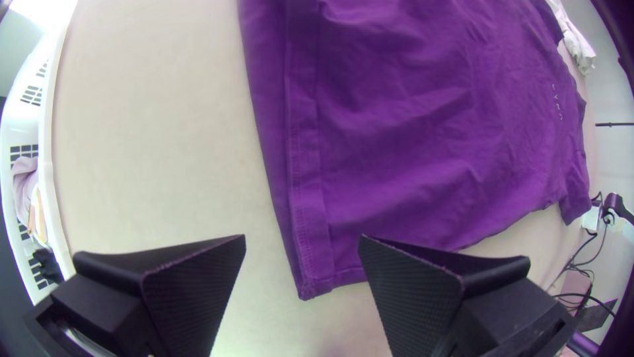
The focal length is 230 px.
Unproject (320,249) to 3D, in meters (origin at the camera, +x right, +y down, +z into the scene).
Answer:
(0.013, 0.045, 0.151)

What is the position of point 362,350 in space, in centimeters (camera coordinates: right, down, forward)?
(5.8, 15.9, 16.9)

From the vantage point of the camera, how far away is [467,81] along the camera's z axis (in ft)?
0.48

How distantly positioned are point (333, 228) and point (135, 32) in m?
0.25

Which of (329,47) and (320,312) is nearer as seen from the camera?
(329,47)

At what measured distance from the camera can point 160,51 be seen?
0.14 m

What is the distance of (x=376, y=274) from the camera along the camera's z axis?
8.6cm

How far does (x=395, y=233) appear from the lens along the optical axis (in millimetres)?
158

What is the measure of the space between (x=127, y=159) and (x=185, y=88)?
0.249 ft

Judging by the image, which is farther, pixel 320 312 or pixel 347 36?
pixel 320 312

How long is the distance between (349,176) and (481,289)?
119 millimetres

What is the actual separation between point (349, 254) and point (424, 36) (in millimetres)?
188

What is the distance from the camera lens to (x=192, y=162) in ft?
0.49

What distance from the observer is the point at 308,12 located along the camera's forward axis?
0.14m

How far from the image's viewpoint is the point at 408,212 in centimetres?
15.3

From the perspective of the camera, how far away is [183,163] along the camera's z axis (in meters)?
0.15

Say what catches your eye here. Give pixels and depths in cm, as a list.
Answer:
- shirt (409,131): 15.0 cm
